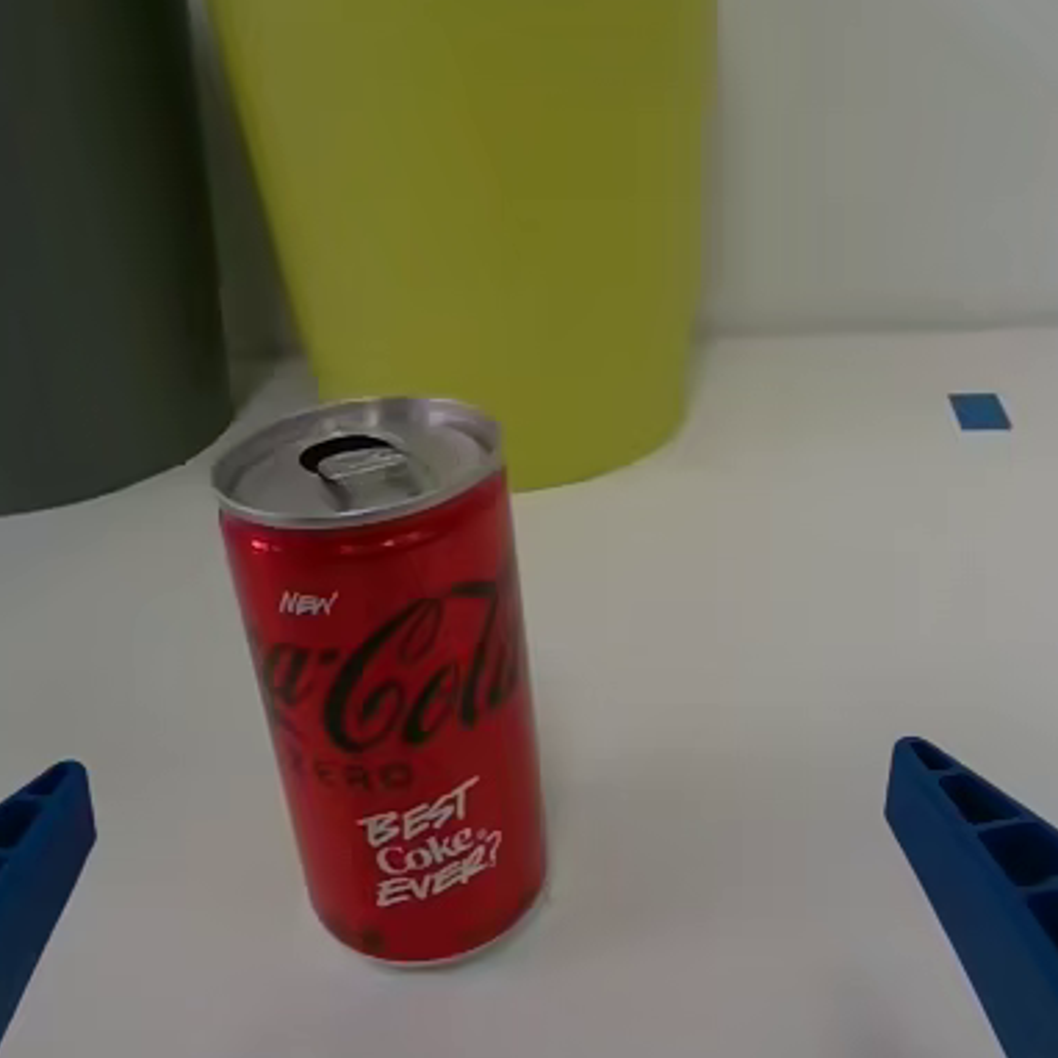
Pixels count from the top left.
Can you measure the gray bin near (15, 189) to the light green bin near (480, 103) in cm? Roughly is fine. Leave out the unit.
17

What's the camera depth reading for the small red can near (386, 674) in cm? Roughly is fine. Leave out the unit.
18

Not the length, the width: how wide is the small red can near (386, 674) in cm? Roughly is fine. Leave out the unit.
5

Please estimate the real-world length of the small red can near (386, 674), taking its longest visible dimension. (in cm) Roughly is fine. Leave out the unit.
11

